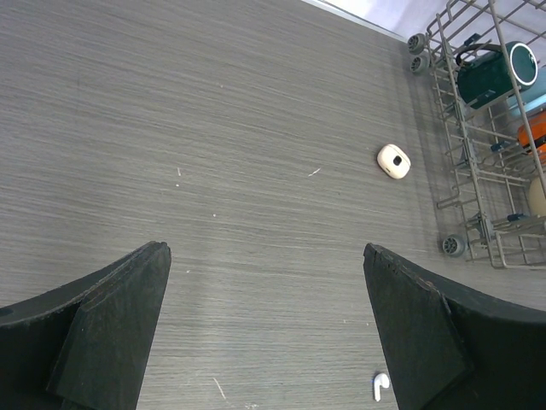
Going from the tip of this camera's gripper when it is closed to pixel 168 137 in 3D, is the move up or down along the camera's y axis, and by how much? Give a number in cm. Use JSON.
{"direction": "up", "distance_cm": 10.3}

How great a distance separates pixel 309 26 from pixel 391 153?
25.8 centimetres

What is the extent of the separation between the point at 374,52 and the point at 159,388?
61.3 cm

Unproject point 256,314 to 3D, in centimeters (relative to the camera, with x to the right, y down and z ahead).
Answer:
(-2.0, 12.3, 38.1)

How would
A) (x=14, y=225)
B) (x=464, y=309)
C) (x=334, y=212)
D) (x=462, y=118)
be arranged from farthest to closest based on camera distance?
1. (x=462, y=118)
2. (x=334, y=212)
3. (x=14, y=225)
4. (x=464, y=309)

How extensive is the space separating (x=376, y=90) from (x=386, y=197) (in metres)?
0.20

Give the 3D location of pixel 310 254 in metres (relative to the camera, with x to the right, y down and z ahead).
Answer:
(0.047, 0.062, 0.430)

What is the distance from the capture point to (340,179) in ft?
1.59

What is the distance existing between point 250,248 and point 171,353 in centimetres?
14.0

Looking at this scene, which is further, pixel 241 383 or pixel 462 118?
pixel 462 118

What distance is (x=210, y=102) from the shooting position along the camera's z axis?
0.45 m

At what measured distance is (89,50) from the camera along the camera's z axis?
0.41 m

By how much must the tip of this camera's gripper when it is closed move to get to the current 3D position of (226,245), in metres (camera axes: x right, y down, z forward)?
(-0.052, 0.027, 0.244)

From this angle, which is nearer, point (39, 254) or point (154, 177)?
point (39, 254)

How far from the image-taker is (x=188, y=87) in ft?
1.45

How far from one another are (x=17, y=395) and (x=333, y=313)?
1.265ft

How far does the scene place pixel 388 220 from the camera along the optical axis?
1.624 ft

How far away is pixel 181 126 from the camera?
41.9cm

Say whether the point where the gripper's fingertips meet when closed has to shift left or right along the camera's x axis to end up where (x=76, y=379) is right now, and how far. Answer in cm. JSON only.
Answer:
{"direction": "left", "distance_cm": 4.3}

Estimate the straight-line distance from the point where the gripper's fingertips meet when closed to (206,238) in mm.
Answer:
250

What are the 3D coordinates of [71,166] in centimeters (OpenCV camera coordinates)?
(-21.8, -4.4, 35.7)

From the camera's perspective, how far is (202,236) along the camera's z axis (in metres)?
0.39

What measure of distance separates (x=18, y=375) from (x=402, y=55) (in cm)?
71.9

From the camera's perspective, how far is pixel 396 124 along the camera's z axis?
567 mm

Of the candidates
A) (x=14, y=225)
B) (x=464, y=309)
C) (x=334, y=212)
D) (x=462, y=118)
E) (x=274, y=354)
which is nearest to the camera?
(x=464, y=309)

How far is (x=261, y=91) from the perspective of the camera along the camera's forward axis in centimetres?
48.2

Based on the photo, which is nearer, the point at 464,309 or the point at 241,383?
the point at 464,309
